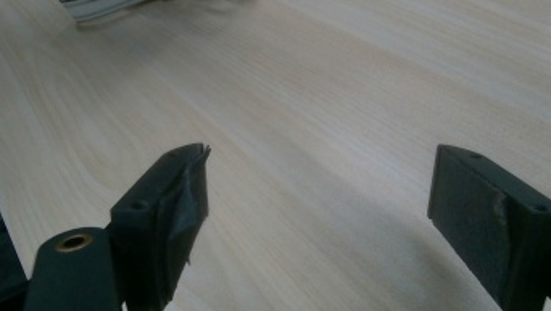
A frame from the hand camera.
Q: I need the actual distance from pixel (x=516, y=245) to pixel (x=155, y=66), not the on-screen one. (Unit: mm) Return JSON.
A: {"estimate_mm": 203}
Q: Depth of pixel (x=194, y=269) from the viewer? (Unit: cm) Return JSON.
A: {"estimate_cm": 14.7}
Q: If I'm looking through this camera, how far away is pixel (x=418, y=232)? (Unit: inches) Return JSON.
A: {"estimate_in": 5.0}
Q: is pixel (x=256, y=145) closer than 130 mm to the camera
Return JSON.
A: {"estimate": false}
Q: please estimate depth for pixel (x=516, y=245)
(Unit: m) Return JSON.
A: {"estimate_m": 0.067}
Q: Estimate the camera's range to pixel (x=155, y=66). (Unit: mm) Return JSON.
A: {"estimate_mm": 214}
